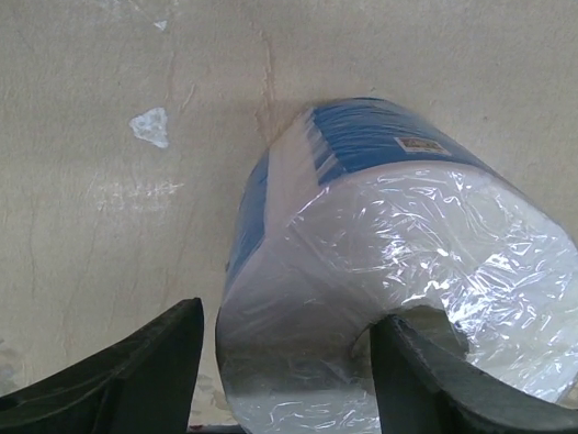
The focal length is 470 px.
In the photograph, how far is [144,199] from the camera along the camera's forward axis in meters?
0.22

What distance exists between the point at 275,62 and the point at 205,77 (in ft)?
0.10

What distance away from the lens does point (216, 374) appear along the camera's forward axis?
26.8 centimetres

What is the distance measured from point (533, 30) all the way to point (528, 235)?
0.402 ft

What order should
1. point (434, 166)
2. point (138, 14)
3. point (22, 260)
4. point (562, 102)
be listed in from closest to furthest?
point (434, 166), point (138, 14), point (562, 102), point (22, 260)

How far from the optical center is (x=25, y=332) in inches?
9.85

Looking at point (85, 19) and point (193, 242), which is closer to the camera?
point (85, 19)

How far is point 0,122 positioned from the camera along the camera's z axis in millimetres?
206

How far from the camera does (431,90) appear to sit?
0.681 feet

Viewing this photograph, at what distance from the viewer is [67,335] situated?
252 millimetres

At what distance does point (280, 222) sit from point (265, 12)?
0.11m

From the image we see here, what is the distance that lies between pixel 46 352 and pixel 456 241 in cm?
23.0

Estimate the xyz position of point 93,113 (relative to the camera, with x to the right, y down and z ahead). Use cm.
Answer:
(-8.3, -4.4, 20.6)

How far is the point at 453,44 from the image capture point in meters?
0.20

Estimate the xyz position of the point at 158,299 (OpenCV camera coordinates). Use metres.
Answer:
(-0.067, 0.042, 0.245)

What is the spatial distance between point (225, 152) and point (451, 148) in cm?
11.0

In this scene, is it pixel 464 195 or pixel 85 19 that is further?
pixel 85 19

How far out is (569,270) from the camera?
0.12 metres

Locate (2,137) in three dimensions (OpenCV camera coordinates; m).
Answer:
(-0.123, -0.034, 0.208)

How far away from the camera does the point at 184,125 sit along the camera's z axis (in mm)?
209

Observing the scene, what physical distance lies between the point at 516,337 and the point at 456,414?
0.08 m

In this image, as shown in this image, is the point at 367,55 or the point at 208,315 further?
the point at 208,315

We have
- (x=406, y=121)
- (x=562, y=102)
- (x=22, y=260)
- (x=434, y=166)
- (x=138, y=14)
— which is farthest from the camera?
(x=22, y=260)
